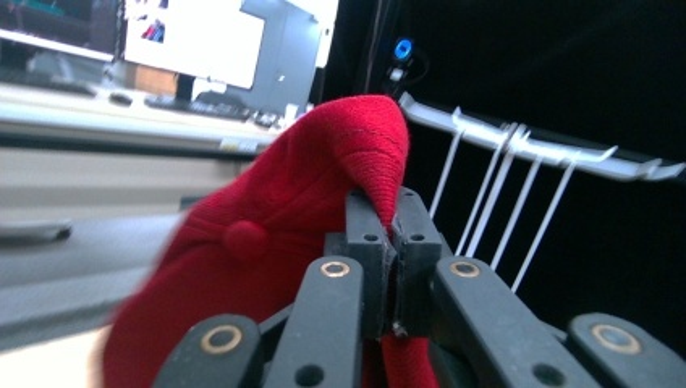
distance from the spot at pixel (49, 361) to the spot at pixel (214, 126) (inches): 47.0
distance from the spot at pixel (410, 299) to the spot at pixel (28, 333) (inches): 63.3
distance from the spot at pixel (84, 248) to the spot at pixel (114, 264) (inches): 8.2
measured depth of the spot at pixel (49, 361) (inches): 17.1
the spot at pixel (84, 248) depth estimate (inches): 67.7
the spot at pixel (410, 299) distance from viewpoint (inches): 3.2
